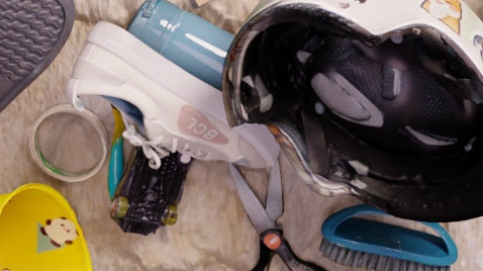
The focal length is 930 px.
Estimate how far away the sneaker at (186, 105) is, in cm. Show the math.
Edges: (83, 45), (272, 166)
True size across the line of sight ≈ 21.6 cm
Size in pixels = sqrt((272 - 83)^2 + (166 - 45)^2) = 224 px
Distance from the camera = focal length * true size / size in pixels = 930 * 21.6 / 224 = 89.7 cm
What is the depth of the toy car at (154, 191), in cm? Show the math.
Edges: (170, 153), (149, 234)
True size across the line of sight ≈ 8.9 cm
Size in pixels = sqrt((170 - 149)^2 + (234 - 153)^2) = 84 px
Distance from the camera = focal length * true size / size in pixels = 930 * 8.9 / 84 = 98.5 cm
